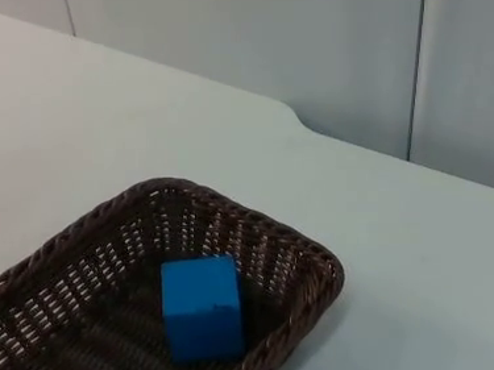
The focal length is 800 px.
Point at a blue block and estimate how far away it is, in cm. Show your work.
Location: (202, 310)
Opposite edges: (196, 260), (206, 358)
Apparent size = √((206 − 196)² + (358 − 260)²) = 99 px
True size ≈ 6.7 cm
Depth = focal length × true size / apparent size = 800 × 6.7 / 99 = 54.1 cm
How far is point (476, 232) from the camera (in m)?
0.664
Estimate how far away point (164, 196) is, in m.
0.606
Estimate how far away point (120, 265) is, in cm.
59.9
